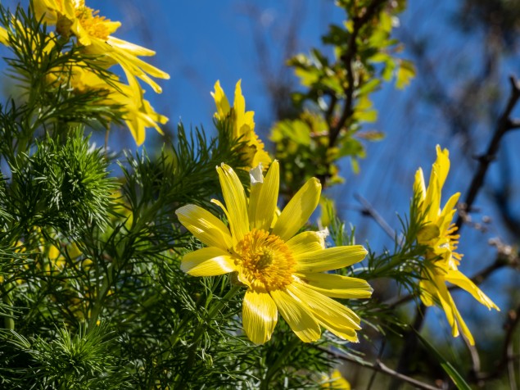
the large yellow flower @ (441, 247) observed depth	296 millimetres
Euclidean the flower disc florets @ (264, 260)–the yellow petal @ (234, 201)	18 millimetres
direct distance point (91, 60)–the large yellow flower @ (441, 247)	122 millimetres
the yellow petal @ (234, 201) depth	258 millimetres
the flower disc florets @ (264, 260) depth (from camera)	258 millimetres
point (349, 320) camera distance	252 millimetres
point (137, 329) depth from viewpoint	290 millimetres
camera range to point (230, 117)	288 millimetres
